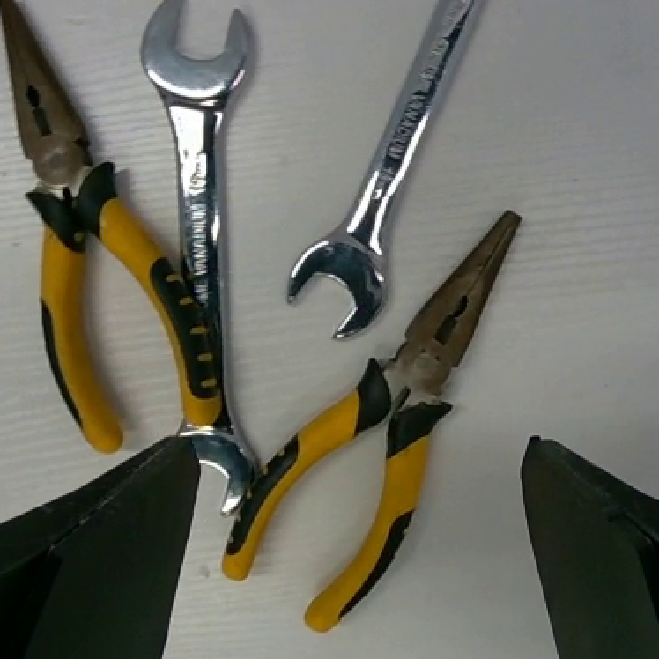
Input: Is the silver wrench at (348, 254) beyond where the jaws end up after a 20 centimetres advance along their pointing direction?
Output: nope
